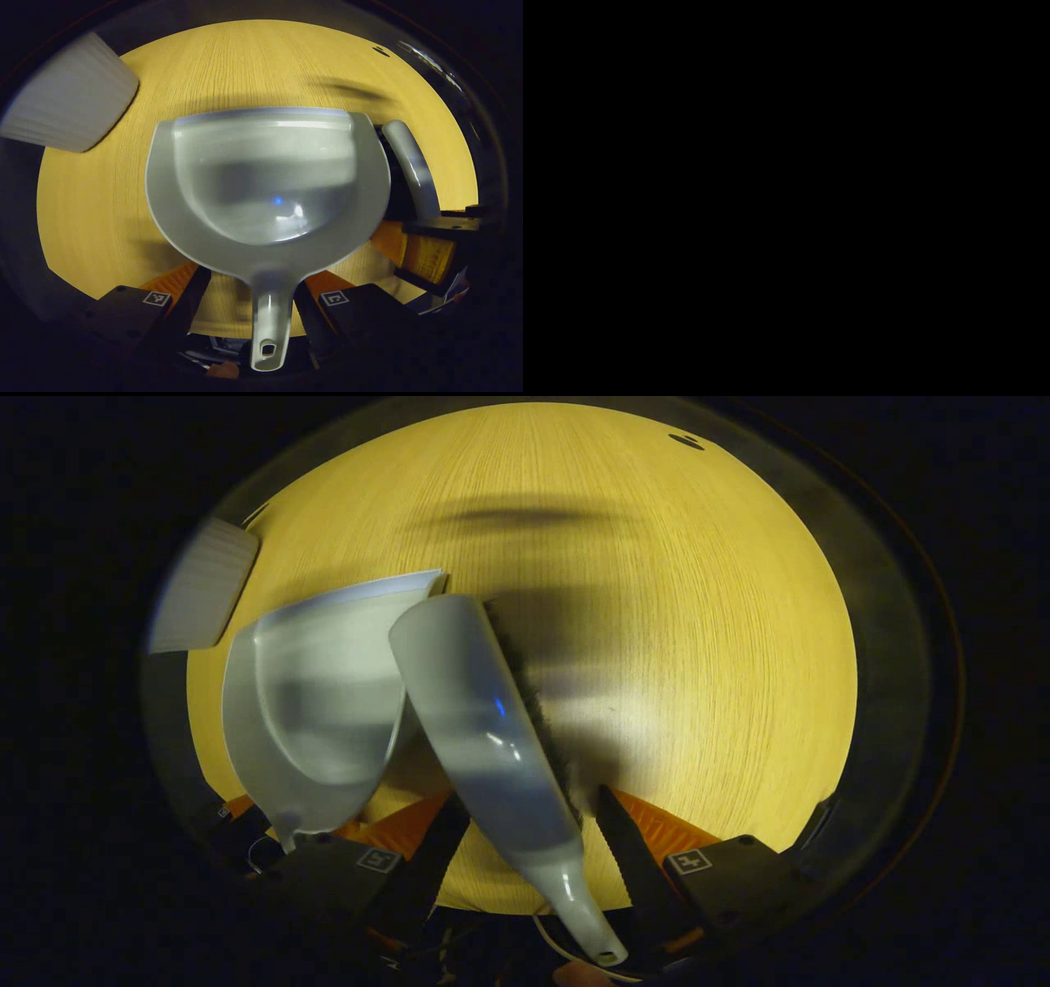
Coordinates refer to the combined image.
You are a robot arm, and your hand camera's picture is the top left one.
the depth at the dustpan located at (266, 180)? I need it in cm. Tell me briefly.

About 13.9 cm from the camera.

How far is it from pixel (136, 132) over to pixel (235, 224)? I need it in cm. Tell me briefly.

approx 15.5 cm

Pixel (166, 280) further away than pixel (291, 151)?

Nope.

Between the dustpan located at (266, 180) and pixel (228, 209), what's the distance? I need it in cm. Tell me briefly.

approx 4.1 cm

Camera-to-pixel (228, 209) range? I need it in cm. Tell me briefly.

Around 13.9 cm.

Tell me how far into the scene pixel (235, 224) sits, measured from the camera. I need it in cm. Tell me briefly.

Its depth is about 13.8 cm.

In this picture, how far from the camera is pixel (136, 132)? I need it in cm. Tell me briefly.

Its depth is about 14.3 cm.

